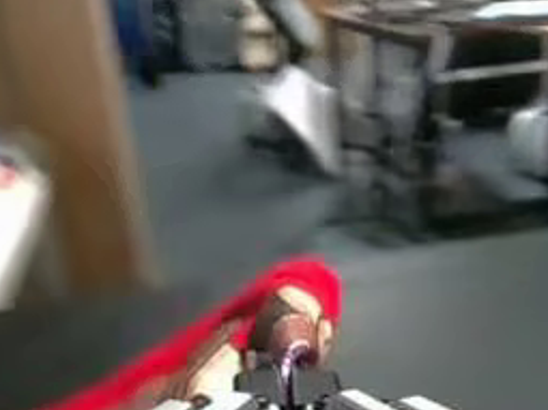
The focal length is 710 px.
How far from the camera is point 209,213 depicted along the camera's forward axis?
303.4 cm

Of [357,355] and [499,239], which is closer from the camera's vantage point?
[357,355]

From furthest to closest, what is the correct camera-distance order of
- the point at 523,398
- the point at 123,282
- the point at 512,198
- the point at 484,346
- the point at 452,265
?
1. the point at 512,198
2. the point at 123,282
3. the point at 452,265
4. the point at 484,346
5. the point at 523,398

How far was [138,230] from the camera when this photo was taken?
1065 mm

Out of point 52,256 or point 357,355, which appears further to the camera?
point 52,256

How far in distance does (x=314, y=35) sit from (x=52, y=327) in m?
3.46

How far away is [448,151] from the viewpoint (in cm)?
351.8

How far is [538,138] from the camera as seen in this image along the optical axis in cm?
303.5

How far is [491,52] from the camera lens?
3949 mm

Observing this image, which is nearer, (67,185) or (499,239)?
(499,239)

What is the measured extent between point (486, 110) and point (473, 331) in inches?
146.59

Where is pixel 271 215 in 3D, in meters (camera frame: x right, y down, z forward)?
(-0.011, 0.045, 2.957)

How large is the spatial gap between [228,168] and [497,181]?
1305mm

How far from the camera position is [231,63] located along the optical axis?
6.23 m

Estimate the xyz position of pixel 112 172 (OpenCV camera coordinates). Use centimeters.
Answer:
(-24.0, -4.8, 104.5)

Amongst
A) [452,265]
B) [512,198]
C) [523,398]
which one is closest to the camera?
[523,398]

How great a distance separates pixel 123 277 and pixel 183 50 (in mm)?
5528

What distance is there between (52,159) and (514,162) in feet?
8.49

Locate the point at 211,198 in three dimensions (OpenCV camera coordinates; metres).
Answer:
(-0.284, -0.029, 3.206)

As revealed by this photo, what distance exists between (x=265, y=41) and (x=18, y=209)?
5290 millimetres

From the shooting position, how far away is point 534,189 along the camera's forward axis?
2.96 metres

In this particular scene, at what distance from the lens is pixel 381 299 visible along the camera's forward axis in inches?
22.65

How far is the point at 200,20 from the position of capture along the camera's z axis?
6.12 metres
